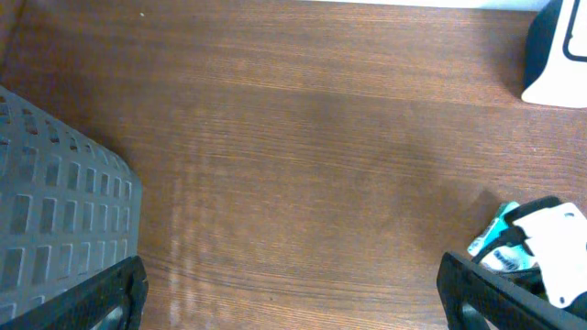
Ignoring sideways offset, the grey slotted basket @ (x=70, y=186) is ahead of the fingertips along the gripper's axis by 15 cm.
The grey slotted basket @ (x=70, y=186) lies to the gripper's left.
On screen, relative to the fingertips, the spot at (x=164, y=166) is higher.
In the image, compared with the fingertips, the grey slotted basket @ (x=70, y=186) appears higher.
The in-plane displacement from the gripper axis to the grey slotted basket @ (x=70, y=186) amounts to 20 cm left and 6 cm down.
